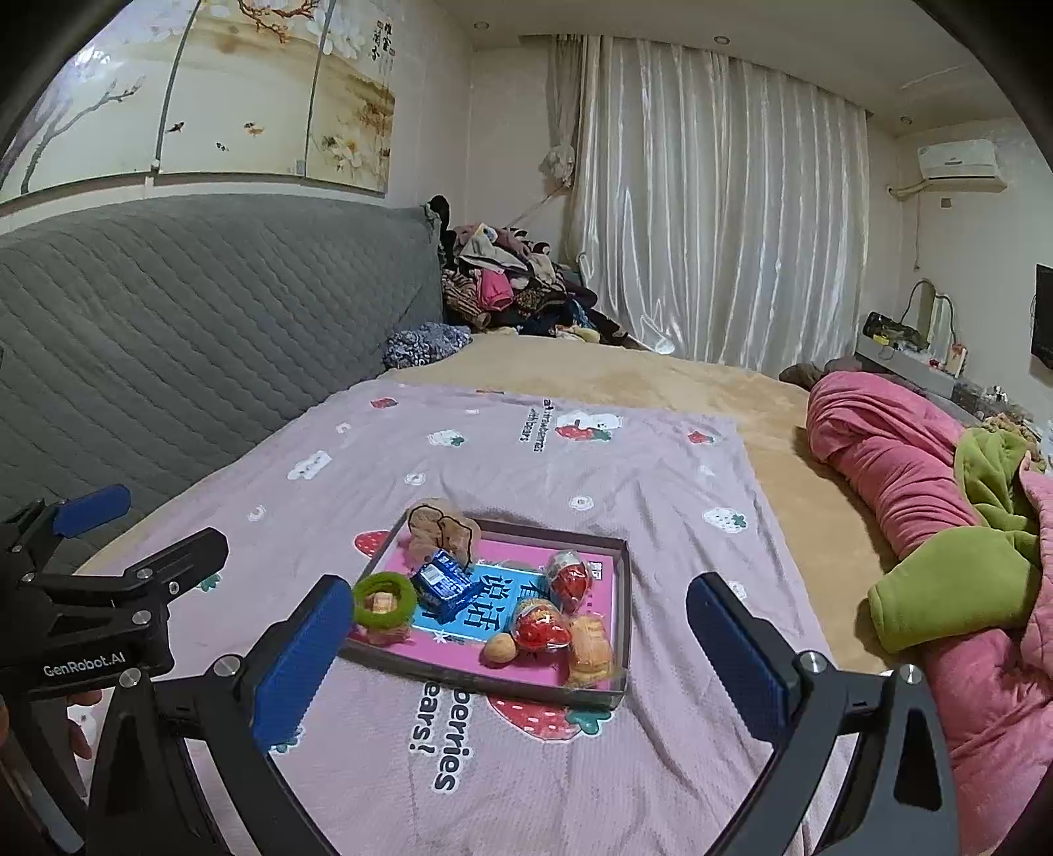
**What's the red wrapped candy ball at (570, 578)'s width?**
It measures about 4.7 centimetres.

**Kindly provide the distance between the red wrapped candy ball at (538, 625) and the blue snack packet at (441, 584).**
Estimated: 12.5 centimetres.

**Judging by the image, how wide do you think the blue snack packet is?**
roughly 6.6 centimetres

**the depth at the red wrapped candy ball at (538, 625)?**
That's 36.4 centimetres.

